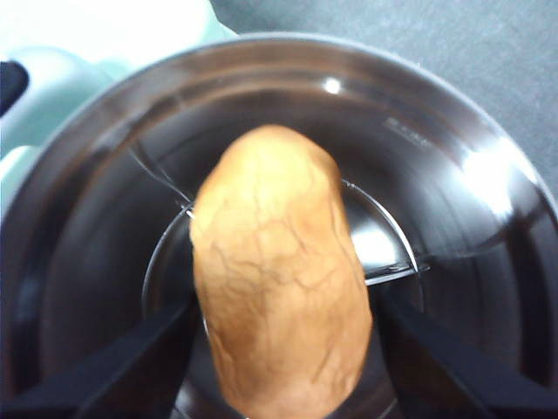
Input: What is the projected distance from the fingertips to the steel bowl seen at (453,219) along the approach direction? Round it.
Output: 1 centimetre
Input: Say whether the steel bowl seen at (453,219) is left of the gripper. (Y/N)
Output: N
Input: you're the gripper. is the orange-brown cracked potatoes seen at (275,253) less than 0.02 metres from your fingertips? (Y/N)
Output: N
